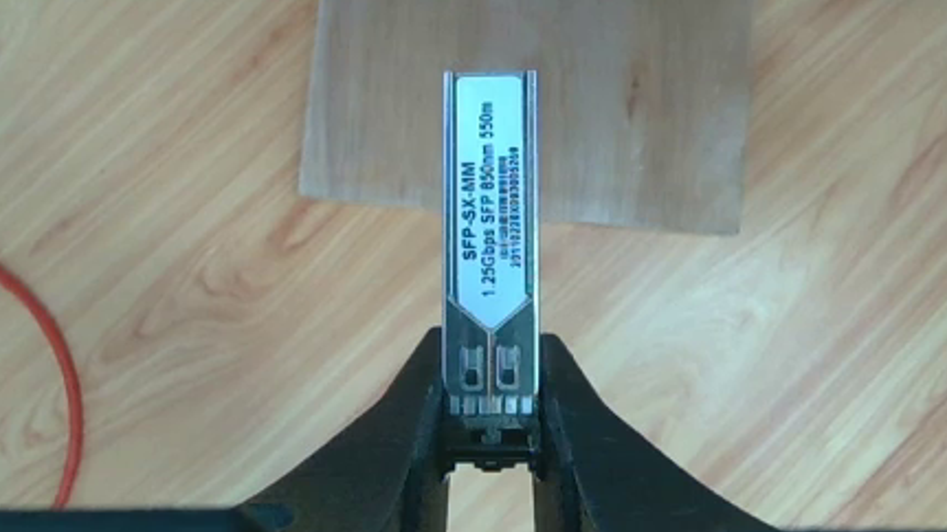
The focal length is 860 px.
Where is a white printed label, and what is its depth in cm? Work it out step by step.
Pixel: (493, 190)
Edge pixels: (492, 75), (492, 328)
Apparent size = 328 - 75 = 253 px
True size: about 3.5 cm
Depth = focal length * true size / apparent size = 860 * 3.5 / 253 = 11.9 cm
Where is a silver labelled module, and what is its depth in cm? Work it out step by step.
Pixel: (488, 133)
Edge pixels: (489, 73), (489, 416)
Apparent size = 416 - 73 = 343 px
True size: about 4.7 cm
Depth = focal length * true size / apparent size = 860 * 4.7 / 343 = 11.8 cm
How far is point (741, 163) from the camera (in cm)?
43.3
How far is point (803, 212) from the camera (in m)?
0.44
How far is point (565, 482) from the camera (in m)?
0.09
